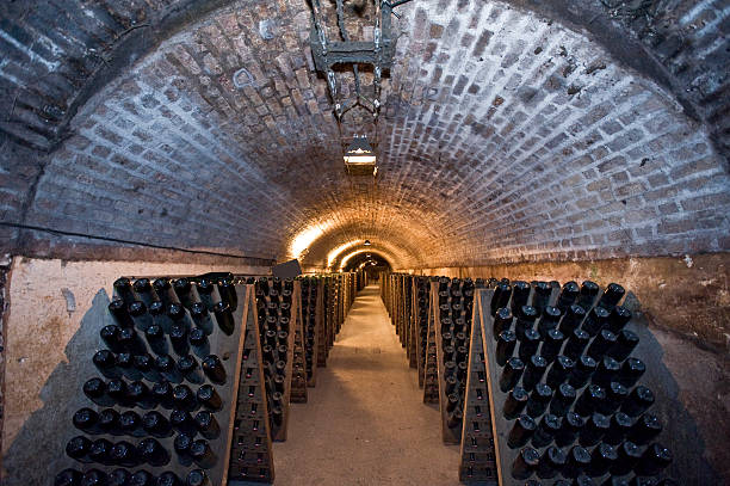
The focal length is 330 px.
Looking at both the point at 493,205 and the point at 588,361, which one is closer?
the point at 588,361

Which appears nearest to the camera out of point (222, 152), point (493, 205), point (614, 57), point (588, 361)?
point (588, 361)

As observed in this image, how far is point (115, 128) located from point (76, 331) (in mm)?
1635

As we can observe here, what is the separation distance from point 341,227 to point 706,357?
836 cm

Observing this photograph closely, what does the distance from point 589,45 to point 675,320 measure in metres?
1.99

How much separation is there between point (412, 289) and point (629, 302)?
3.02m

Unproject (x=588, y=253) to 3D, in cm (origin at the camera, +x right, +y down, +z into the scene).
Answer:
(229, 11, 341)

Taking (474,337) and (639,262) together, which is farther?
(639,262)

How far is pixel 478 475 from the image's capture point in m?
2.43

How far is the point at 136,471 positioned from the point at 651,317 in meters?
3.51

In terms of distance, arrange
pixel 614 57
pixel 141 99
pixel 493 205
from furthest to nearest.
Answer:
1. pixel 493 205
2. pixel 141 99
3. pixel 614 57

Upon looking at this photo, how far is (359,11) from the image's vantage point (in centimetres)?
221

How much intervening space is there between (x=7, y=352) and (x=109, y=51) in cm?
207

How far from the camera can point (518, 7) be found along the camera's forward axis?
2006mm

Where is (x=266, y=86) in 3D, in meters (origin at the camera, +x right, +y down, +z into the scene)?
(-0.84, -1.33, 2.85)

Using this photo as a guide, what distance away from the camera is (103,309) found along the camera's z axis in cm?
239

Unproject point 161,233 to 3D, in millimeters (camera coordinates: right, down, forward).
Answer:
(-2425, -114, 3973)

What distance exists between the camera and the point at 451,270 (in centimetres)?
822

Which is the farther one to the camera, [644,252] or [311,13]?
[644,252]

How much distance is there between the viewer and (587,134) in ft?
8.80

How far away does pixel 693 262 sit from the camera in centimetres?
233

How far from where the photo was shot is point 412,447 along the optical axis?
115 inches

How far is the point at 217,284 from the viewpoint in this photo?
6.85 ft
